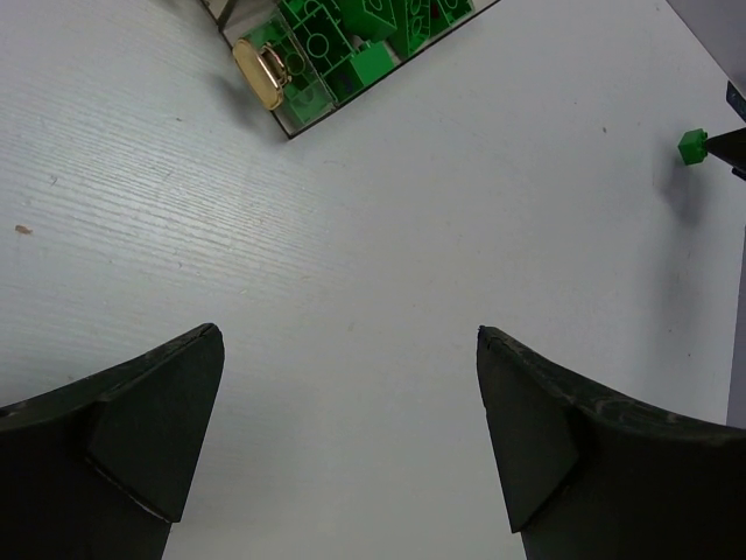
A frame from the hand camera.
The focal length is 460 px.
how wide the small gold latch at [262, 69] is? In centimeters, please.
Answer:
2.3
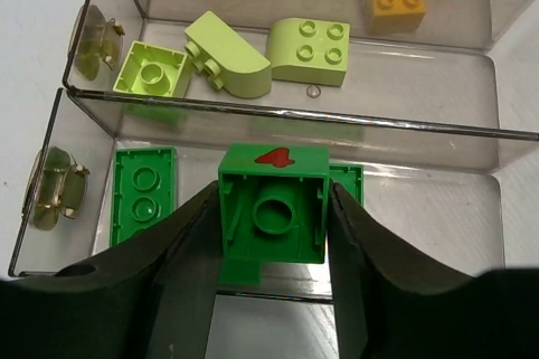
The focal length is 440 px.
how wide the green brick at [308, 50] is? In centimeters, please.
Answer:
4.7
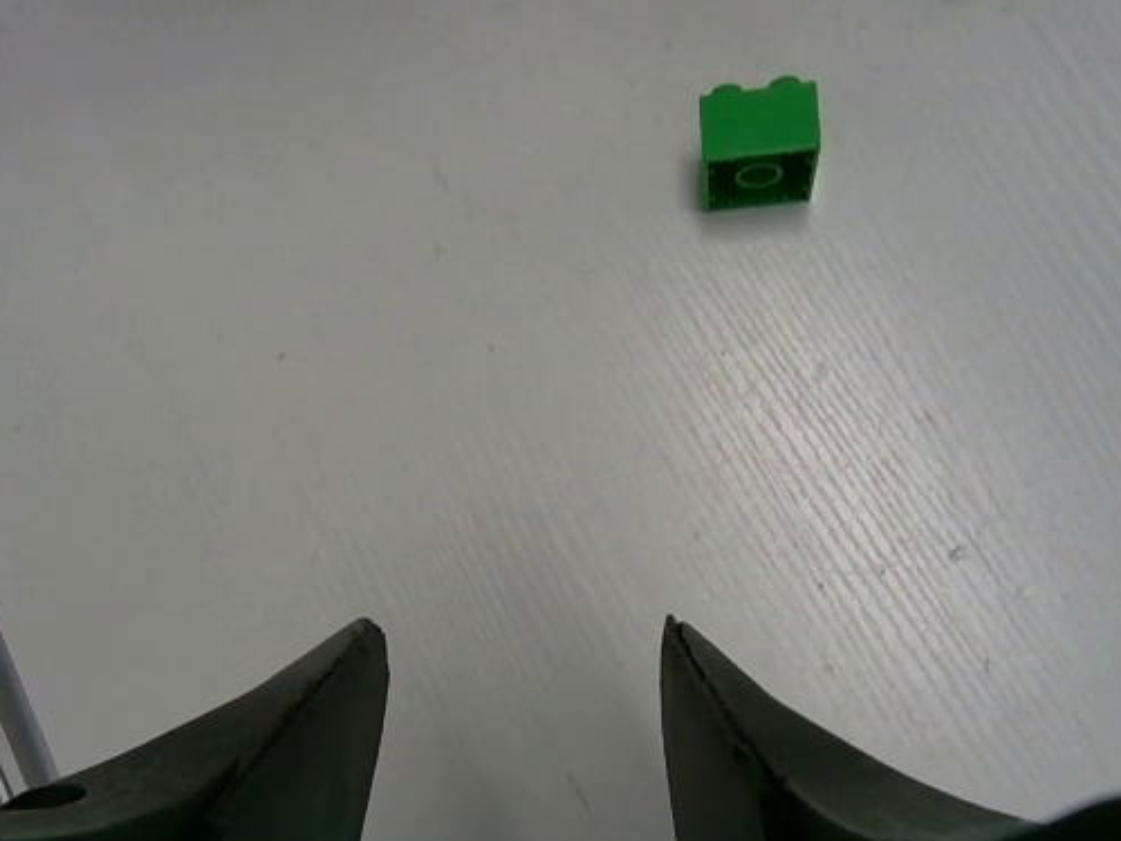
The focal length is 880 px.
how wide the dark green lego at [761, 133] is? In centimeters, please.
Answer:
3.1
